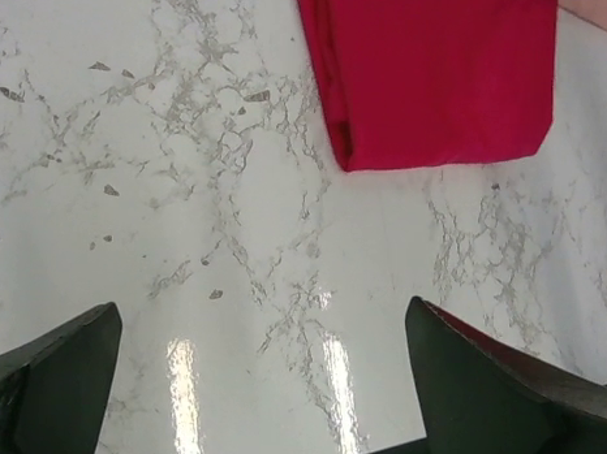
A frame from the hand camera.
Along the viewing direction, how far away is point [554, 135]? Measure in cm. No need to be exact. Around 63 centimeters
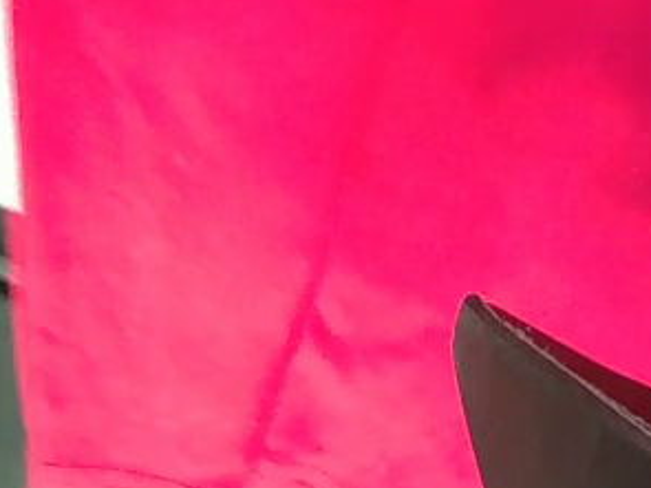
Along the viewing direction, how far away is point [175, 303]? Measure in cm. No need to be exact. Around 27 centimeters
